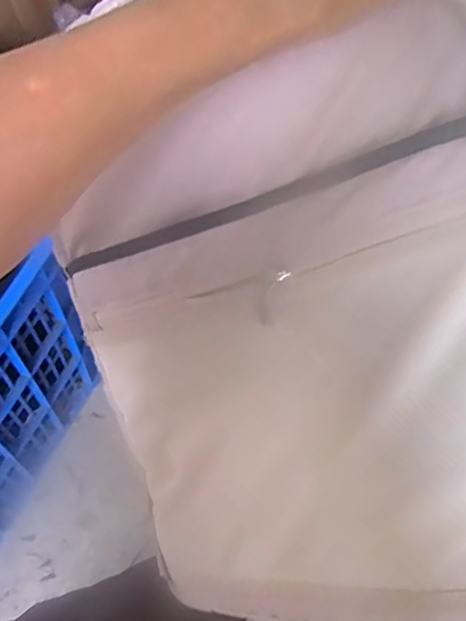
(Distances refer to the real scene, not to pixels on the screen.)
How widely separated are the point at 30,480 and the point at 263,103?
3.161 feet

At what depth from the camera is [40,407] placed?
3.350 feet

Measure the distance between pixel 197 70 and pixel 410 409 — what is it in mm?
182

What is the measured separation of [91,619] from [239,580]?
276 mm

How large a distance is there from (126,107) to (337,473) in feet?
0.665

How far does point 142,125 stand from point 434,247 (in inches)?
5.94

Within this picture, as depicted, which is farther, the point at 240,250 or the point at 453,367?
the point at 240,250

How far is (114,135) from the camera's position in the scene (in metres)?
0.239

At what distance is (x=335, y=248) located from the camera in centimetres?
29.8

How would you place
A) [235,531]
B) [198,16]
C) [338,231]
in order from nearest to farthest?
[198,16] < [338,231] < [235,531]

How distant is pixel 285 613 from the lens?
0.307 m

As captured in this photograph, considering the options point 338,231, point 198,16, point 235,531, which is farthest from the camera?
point 235,531

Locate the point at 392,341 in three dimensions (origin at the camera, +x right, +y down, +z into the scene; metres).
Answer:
(0.086, 0.018, 0.286)

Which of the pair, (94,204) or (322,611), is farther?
(94,204)

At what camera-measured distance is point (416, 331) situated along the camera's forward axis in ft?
0.920

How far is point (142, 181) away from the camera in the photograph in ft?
1.042

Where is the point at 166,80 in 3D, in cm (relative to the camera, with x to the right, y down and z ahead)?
(-2.5, -8.5, 23.1)

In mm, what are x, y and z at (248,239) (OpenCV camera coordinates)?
(9, -36, 306)

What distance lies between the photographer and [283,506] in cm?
30.4

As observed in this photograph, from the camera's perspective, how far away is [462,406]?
0.259 metres

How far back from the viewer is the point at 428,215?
0.282 metres

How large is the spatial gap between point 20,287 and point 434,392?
2.284 ft

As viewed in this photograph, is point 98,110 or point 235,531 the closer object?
point 98,110
